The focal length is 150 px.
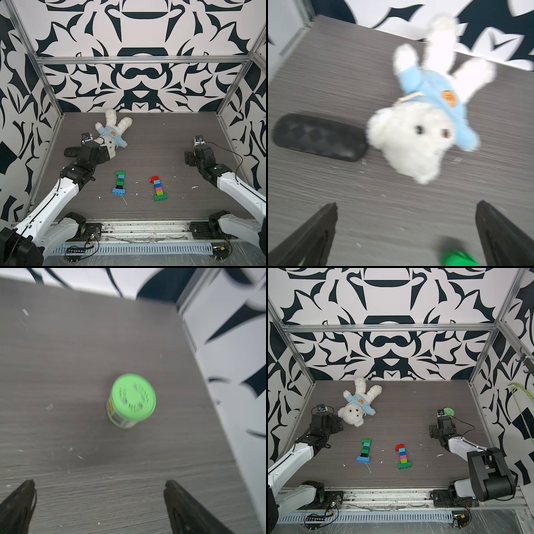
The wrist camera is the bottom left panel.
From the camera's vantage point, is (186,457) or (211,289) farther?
(211,289)

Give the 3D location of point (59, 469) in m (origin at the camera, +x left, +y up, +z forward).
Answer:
(0.107, -0.093, 0.200)

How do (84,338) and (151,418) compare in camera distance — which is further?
(84,338)

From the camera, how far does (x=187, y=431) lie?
12.25 inches

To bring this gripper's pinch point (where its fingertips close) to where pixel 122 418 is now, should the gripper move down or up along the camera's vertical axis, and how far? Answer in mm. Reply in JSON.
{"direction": "up", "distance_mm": 26}

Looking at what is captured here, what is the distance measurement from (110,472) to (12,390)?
0.21 m

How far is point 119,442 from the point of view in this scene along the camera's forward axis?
0.822 ft

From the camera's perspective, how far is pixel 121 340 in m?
0.36

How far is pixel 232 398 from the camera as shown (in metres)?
0.40

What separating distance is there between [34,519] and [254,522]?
0.34 meters

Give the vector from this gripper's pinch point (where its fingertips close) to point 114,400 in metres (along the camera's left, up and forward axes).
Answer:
(0.011, 0.052, 0.132)

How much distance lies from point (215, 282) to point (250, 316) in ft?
0.49

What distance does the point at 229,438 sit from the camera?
1.136 feet

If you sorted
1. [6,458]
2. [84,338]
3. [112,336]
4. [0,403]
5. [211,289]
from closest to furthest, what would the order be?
[6,458], [0,403], [84,338], [112,336], [211,289]

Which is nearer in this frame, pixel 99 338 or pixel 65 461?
pixel 65 461

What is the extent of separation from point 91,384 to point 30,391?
110 millimetres

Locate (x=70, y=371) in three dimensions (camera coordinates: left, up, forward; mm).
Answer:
(123, 54, 274)

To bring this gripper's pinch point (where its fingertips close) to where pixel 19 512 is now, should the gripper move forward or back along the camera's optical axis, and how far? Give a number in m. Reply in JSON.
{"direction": "back", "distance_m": 0.027}

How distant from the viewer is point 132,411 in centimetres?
22.7

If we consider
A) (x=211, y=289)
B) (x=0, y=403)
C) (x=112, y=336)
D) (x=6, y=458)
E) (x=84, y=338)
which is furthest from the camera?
(x=211, y=289)

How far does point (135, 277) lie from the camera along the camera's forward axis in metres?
0.43

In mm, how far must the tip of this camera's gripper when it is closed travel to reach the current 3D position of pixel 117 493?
146

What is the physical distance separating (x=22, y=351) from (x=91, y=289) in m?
0.28

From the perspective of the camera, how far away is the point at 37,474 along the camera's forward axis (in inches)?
7.33

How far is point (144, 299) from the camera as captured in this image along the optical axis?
1.562 ft

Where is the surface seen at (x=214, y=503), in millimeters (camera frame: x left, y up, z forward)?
(-126, -154, 269)

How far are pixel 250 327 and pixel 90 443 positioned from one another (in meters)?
0.41
